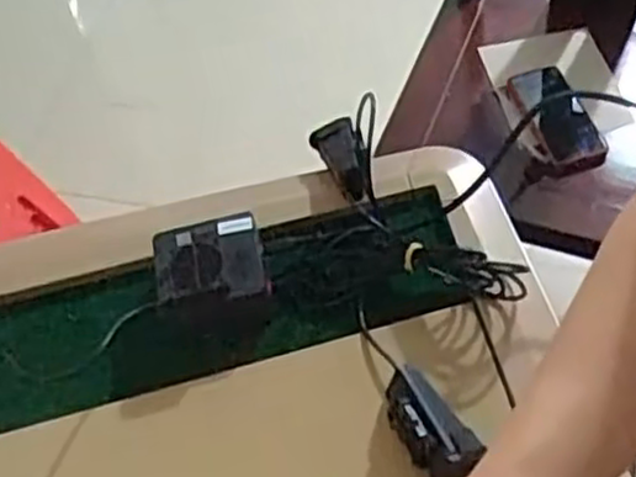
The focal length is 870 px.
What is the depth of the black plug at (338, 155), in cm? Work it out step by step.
Opposite edges: (317, 127), (364, 198)
Actual size: about 6.8 cm
Apparent size = sqrt((364 - 317)^2 + (198 - 127)^2) = 85 px
Distance from the camera = focal length * actual size / apparent size = 870 * 6.8 / 85 = 69.6 cm
